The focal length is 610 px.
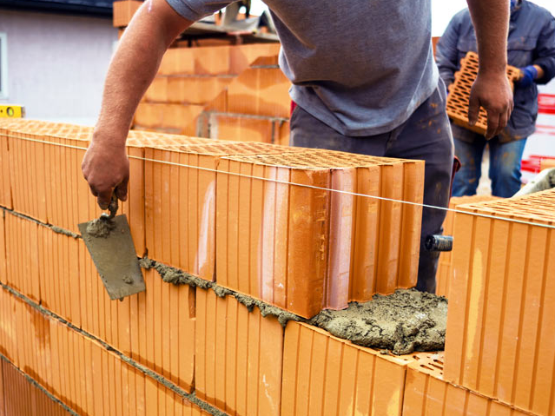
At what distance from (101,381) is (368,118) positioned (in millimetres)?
1311

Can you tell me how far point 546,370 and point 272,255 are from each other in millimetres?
657

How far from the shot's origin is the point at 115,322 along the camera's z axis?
2036mm

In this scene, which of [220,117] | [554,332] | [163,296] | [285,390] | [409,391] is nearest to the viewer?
[554,332]

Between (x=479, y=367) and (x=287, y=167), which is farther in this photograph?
(x=287, y=167)

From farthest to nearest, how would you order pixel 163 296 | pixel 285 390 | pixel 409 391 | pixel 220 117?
pixel 220 117
pixel 163 296
pixel 285 390
pixel 409 391

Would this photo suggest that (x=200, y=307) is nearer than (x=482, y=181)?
Yes

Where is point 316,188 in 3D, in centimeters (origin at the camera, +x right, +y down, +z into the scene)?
(9, -5, 140)

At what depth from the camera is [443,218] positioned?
2.12 m

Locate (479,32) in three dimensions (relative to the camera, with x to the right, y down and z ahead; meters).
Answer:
(0.67, -0.58, 2.06)

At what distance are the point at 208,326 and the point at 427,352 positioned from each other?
2.06 ft

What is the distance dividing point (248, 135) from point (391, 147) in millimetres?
4065

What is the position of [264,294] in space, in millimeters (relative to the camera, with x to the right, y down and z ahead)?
(-33, 217, 1527)

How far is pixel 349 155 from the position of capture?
67.0 inches

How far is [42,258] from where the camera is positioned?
2382mm

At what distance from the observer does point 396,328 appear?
1.36 m

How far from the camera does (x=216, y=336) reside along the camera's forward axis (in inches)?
65.8

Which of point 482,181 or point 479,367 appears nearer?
point 479,367

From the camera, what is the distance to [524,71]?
4.52 m

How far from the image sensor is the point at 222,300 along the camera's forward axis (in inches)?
64.8

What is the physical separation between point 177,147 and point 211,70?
5507 millimetres

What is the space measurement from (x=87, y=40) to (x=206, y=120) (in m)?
10.6

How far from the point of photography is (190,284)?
1725mm
